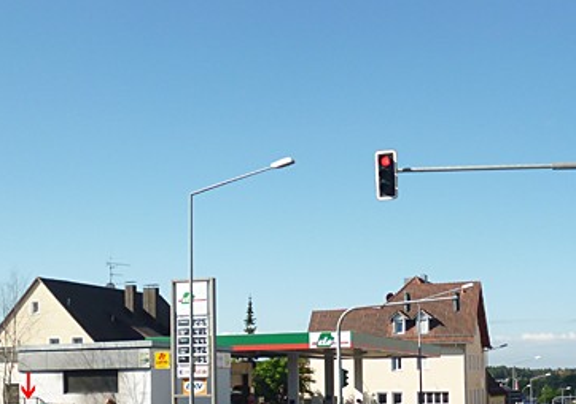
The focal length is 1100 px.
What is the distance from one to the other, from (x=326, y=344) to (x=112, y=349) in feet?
38.2

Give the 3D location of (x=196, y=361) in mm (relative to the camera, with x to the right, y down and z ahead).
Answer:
(-2965, 5184, 35448)

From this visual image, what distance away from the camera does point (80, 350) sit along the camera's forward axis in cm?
4760

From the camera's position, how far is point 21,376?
173 feet

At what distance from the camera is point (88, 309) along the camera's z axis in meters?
76.2

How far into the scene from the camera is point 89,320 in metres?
74.9

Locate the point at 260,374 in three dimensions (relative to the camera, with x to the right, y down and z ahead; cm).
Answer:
(-199, 1233, 7819)

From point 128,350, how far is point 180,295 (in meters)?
10.4

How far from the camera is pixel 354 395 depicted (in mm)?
78388

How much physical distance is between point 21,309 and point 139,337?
8422 millimetres

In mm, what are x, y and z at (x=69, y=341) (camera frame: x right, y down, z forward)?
(-14628, 9307, 72932)

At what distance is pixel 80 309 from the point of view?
2964 inches

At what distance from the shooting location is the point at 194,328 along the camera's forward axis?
35681mm

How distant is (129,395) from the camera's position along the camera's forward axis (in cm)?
4535

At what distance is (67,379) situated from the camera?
48.4 metres

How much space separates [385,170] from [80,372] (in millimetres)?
29751

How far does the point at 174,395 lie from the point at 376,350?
87.6ft
